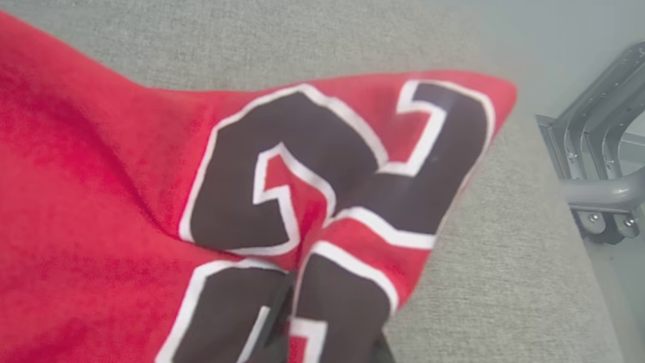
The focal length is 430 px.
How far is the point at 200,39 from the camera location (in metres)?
0.193

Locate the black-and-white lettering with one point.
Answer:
(315,181)

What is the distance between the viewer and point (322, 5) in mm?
230

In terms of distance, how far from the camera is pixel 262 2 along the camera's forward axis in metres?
0.222

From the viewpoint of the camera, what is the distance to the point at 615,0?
0.550m

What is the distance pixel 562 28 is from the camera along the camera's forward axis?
57.6 cm

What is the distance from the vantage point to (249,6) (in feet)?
0.714
